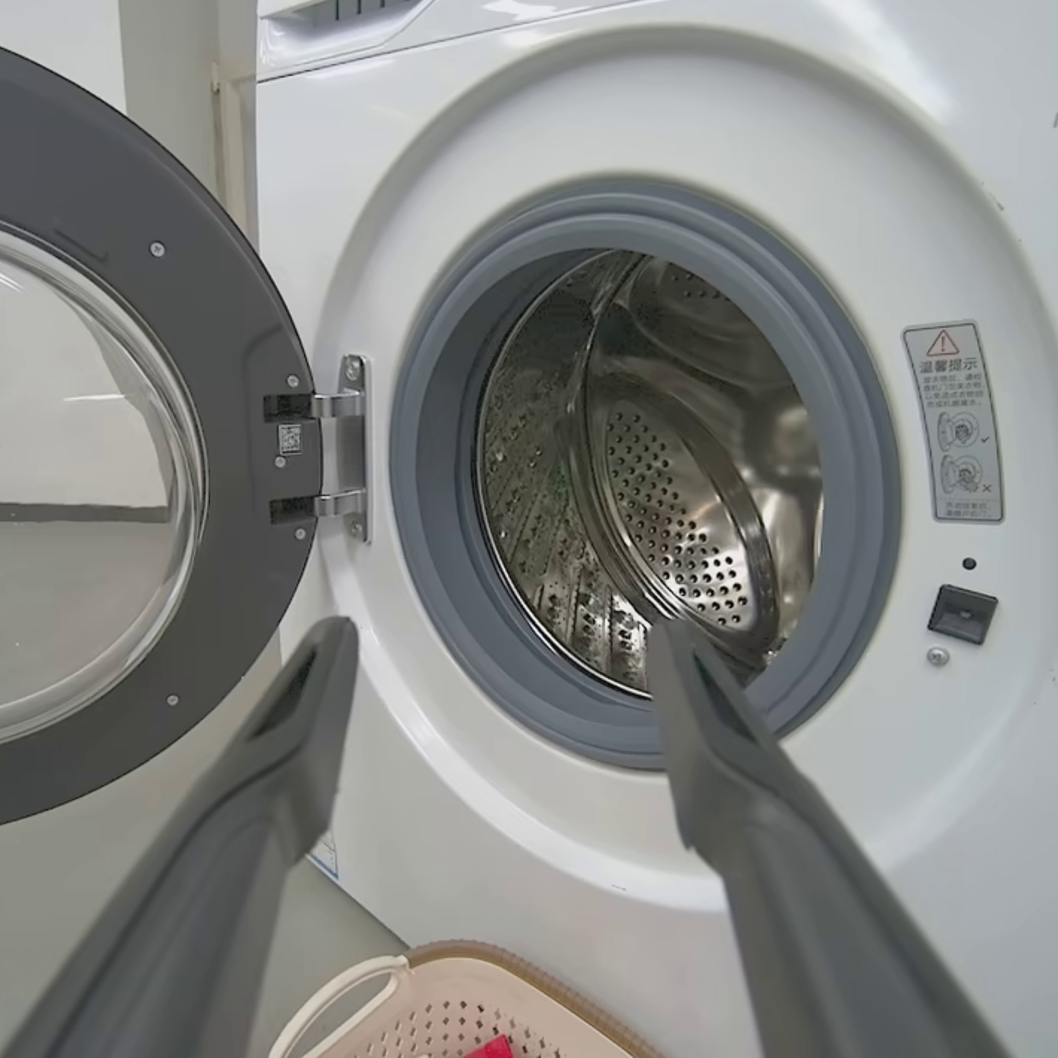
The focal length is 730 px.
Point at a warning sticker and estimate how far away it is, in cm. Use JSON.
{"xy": [954, 422], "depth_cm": 28.6}
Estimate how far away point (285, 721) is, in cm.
8.2
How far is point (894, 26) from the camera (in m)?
0.26
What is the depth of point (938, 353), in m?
0.28
